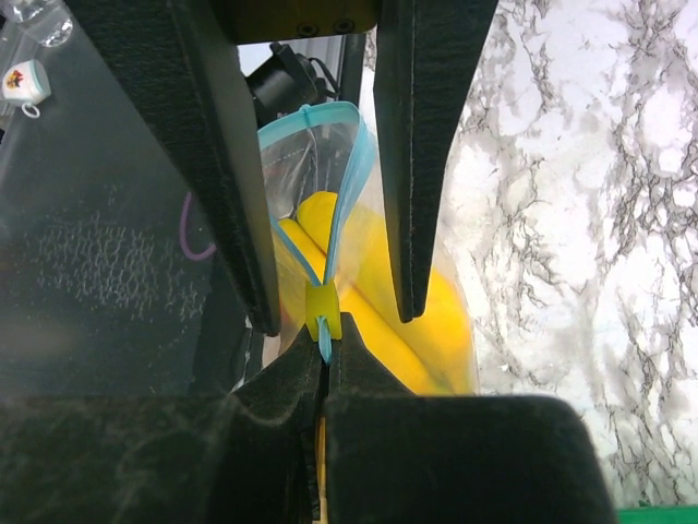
true distance pixel column 629, row 233 to pixel column 84, row 195	0.675 metres.
closer to viewer pixel column 657, row 182 vs pixel column 436, row 47	Pixel column 436, row 47.
pixel column 116, row 157 distance to camera	0.591 metres.
estimated 3D distance, pixel column 116, row 157 to pixel column 541, row 312	0.580 metres.
